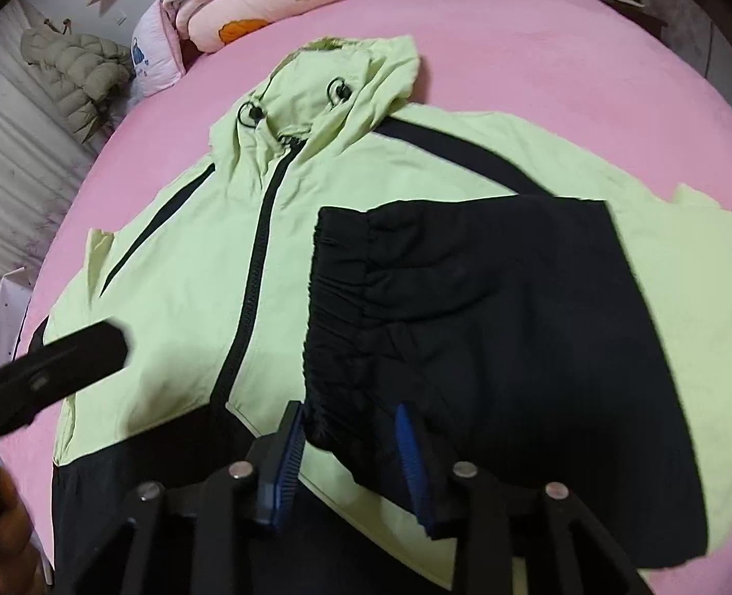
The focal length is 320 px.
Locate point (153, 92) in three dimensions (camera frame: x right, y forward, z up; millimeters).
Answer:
(-834, 860, 865)

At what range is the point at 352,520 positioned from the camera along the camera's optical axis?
0.12 meters

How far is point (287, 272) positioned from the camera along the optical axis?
0.21m

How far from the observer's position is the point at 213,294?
0.753 ft

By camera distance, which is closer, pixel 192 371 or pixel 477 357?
pixel 477 357

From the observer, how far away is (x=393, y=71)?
0.25 meters

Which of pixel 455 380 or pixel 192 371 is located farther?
pixel 192 371

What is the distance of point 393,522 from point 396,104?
30.3 cm

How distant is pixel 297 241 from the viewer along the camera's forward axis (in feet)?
0.73

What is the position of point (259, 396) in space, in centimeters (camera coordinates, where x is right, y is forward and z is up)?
(-6.5, 17.7, -6.0)

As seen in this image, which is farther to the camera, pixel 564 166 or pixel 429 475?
pixel 564 166

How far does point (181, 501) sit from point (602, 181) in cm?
27.8

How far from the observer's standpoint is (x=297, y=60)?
0.31 metres

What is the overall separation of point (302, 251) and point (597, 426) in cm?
20.8

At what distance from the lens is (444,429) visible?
131mm

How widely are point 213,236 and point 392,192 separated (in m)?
0.16

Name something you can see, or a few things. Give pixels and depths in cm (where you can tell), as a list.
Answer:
- grey puffer coat [70,69]
- black elastic cuff [349,302]: 14.7 cm

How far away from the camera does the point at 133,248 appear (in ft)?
0.99
